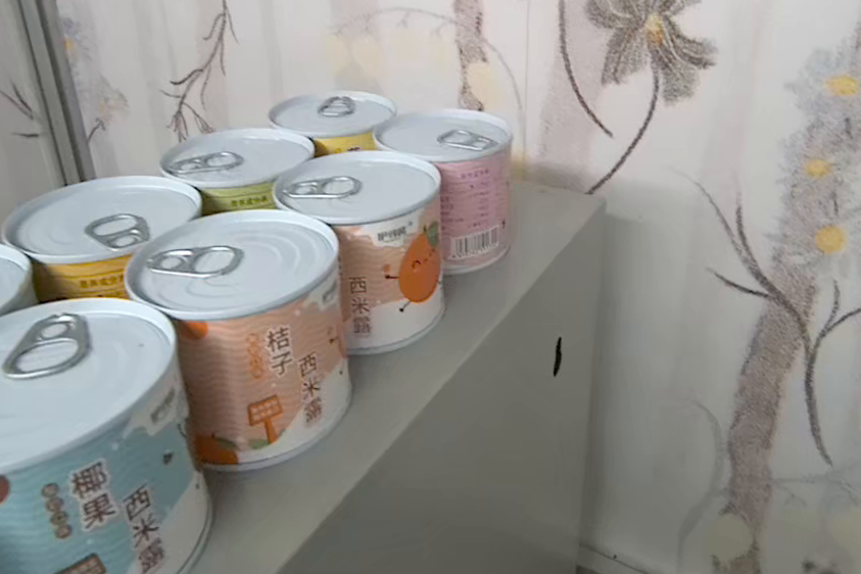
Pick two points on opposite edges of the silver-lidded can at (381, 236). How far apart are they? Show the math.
Physical size: about 8.9 cm
Endpoints: (340, 154), (428, 330)
Size in the image = sqrt((428 - 340)^2 + (330 - 154)^2) = 197 px
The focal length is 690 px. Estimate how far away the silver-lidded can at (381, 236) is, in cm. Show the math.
Depth = focal length * physical size / size in the image = 690 * 8.9 / 197 = 31.2 cm
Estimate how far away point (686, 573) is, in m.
0.624
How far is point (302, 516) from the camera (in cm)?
22.7
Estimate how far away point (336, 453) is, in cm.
25.2
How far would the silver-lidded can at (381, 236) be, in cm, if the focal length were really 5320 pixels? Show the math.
Depth = focal length * physical size / size in the image = 5320 * 8.9 / 197 = 240.3 cm
